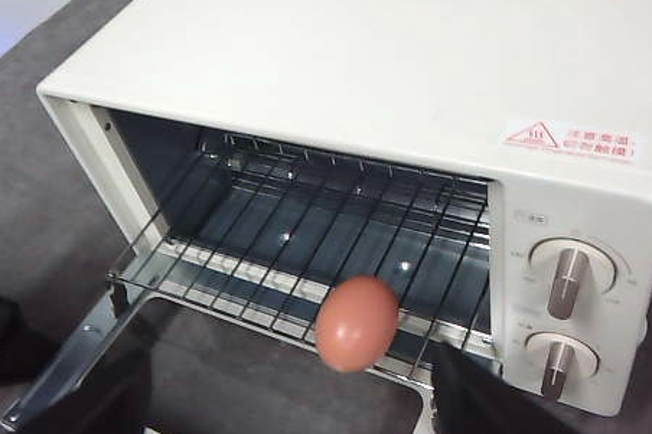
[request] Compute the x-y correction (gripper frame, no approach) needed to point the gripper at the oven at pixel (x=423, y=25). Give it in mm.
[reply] right by 75 mm, then up by 36 mm
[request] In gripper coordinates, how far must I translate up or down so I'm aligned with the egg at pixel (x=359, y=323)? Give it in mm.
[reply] down by 122 mm
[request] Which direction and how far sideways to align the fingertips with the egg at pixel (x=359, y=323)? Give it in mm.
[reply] right by 39 mm
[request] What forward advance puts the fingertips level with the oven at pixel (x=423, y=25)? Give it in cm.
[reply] 27.7 cm
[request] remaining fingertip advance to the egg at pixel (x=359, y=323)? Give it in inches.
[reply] 8.5 in
